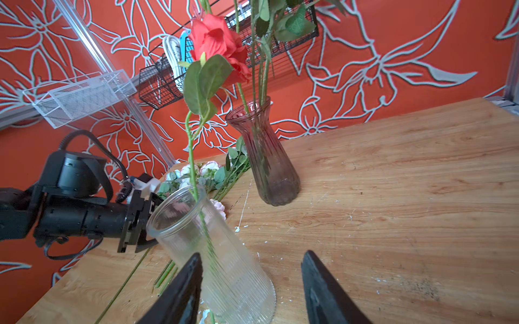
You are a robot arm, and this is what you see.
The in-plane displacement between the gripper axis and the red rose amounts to 4 centimeters left and 10 centimeters up.
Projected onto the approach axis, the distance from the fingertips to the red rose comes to 16 centimeters.
